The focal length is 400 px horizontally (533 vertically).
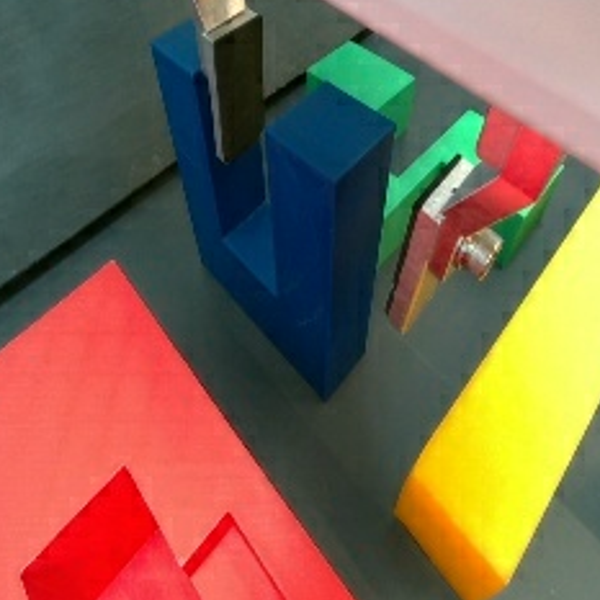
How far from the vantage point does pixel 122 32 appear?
9.87 inches

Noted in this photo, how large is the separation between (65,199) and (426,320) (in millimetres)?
215

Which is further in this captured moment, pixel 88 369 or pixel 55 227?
pixel 55 227

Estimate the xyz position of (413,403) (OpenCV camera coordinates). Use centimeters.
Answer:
(5.3, 3.6, 19.1)

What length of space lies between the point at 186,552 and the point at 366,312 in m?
0.10

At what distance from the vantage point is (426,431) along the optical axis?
0.18 meters

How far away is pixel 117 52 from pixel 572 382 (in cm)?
27.7

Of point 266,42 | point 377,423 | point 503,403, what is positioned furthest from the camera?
point 266,42

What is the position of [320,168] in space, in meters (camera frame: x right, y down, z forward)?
(0.006, -0.029, 0.117)

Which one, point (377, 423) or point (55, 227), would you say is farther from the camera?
point (55, 227)

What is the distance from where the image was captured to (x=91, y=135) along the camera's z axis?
0.24m

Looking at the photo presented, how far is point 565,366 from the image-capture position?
0.16 m

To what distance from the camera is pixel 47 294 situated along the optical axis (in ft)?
0.75

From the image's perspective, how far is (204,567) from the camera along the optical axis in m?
0.12

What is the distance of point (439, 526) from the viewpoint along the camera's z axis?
140mm

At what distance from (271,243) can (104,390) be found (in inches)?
3.53

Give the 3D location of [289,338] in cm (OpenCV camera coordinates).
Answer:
(-0.5, 1.3, 18.7)

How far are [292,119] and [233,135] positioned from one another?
0.151 feet

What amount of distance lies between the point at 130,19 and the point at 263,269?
17.0cm

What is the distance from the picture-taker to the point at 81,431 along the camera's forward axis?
130 millimetres

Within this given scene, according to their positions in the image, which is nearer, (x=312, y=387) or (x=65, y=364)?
(x=65, y=364)

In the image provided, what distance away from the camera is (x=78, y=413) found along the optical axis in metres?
0.13

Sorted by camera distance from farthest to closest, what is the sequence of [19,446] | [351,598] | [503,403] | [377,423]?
[377,423], [503,403], [19,446], [351,598]
